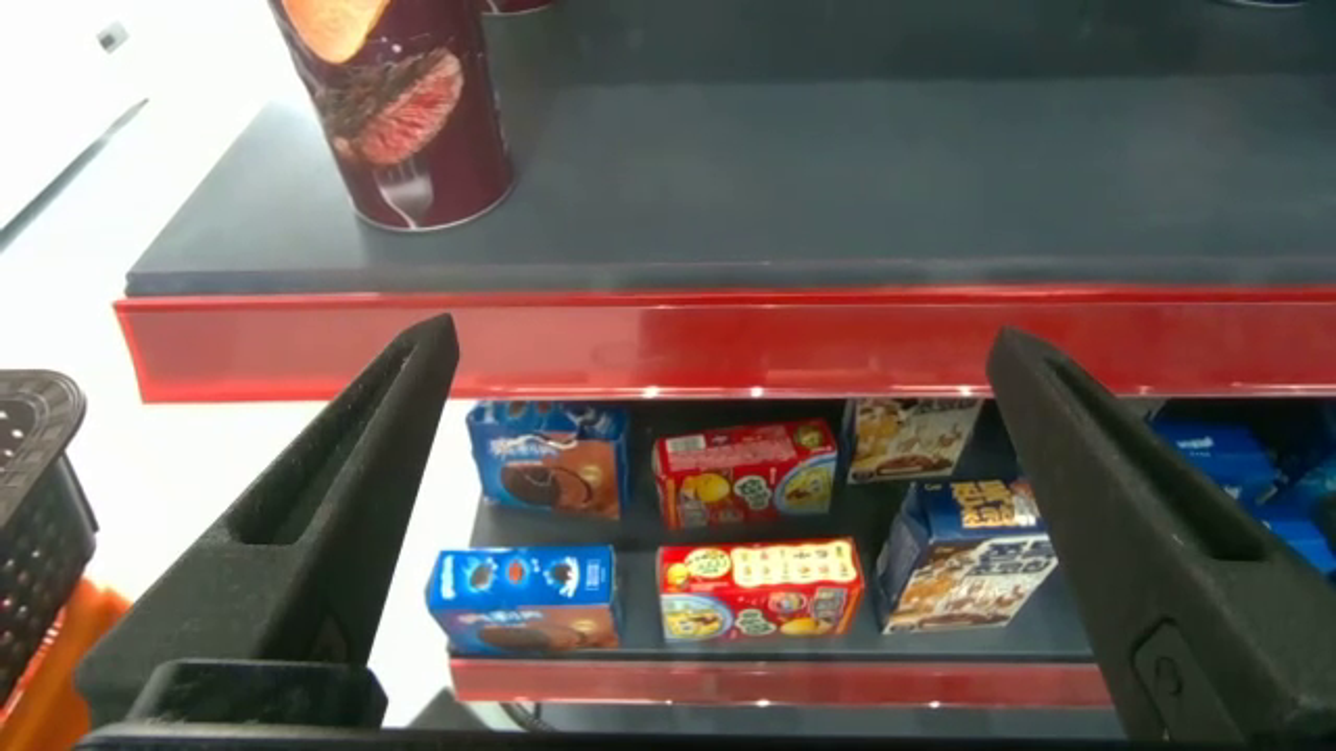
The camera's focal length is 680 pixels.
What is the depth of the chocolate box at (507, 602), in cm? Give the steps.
Actual size ~ 12.8 cm
Edge pixels: (429, 605), (614, 599)
Size in pixels = sqrt((614 - 429)**2 + (605 - 599)**2) = 185 px
Distance from the camera = focal length * actual size / size in pixels = 680 * 12.8 / 185 = 47.0 cm
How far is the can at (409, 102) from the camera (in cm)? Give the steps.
Actual size ~ 5.7 cm
Edge pixels: (321, 121), (491, 86)
Size in pixels = sqrt((491 - 321)**2 + (121 - 86)**2) = 174 px
Distance from the camera = focal length * actual size / size in pixels = 680 * 5.7 / 174 = 22.3 cm
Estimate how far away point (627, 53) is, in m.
0.33
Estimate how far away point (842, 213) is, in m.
0.25
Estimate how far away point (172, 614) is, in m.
0.07
